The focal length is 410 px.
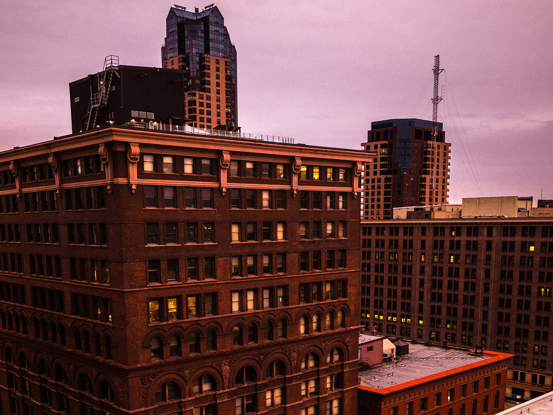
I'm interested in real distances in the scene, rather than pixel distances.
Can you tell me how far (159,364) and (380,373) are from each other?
3775 centimetres

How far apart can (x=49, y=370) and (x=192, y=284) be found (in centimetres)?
2101

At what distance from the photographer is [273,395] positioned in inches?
1793

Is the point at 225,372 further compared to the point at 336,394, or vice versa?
the point at 336,394

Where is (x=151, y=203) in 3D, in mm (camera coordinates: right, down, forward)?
(-11417, -347, 37364)

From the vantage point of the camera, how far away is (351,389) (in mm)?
52058

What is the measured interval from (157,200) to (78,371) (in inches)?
782

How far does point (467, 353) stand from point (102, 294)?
6355cm

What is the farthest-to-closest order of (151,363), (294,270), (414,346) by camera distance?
(414,346)
(294,270)
(151,363)

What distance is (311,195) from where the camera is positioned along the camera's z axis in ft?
158

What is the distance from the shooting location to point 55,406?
4447 cm

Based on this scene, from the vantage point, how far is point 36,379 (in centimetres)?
4648

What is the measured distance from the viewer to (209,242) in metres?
40.5

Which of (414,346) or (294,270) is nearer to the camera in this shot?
(294,270)

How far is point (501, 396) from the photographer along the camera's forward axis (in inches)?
2779

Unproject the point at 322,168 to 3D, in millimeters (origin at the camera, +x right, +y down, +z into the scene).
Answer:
(5414, -4643, 49039)

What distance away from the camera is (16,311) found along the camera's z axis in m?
48.9

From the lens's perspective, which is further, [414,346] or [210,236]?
[414,346]

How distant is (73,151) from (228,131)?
1704 cm

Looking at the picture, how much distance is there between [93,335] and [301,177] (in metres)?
27.0

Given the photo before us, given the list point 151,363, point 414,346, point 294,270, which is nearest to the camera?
point 151,363

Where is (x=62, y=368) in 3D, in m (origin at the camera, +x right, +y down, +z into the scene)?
(-22.83, 17.24, 43.43)

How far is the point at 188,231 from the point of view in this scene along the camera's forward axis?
39378mm
